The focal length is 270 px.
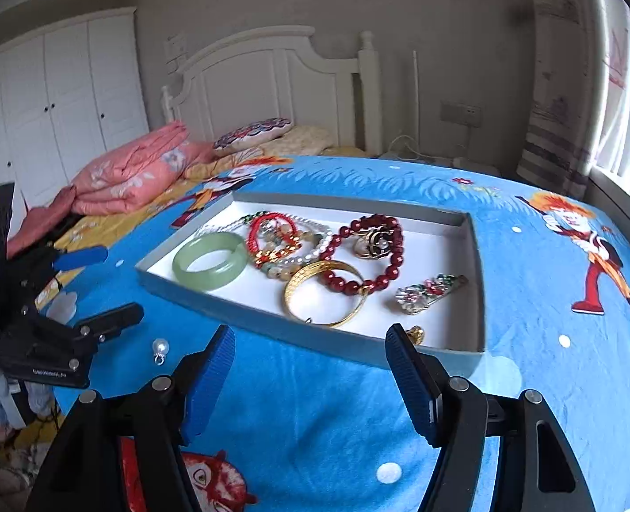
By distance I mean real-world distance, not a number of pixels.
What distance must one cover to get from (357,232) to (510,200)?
0.280 meters

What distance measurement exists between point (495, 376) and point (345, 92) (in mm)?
1216

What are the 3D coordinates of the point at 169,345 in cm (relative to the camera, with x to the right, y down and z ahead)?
(-11.3, 6.9, 18.2)

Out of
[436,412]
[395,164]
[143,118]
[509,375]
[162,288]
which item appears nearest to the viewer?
[436,412]

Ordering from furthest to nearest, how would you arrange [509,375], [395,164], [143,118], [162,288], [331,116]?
[143,118] > [331,116] > [395,164] > [162,288] > [509,375]

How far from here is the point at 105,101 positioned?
138.9 centimetres

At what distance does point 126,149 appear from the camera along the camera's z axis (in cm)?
92.3

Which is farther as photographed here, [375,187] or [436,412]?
[375,187]

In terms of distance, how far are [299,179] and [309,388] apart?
365 mm

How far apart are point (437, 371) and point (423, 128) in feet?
3.833

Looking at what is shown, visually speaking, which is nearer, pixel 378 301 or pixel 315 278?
pixel 378 301

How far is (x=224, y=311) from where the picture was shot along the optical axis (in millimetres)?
184

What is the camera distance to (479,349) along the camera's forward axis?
0.125 m

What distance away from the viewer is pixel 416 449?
11.0 cm

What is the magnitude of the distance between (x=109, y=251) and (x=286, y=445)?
375 mm

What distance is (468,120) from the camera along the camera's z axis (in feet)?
2.913

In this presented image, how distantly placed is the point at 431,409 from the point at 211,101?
1787 mm

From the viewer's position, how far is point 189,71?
1319mm

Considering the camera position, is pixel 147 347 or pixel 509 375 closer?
pixel 509 375

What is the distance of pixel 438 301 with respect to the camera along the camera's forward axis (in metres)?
0.192

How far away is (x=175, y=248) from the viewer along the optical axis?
0.881 ft

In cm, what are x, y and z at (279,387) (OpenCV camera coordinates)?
(-2.1, 8.1, 15.2)

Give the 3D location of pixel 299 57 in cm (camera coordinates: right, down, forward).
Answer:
(-7.0, -93.2, 103.0)
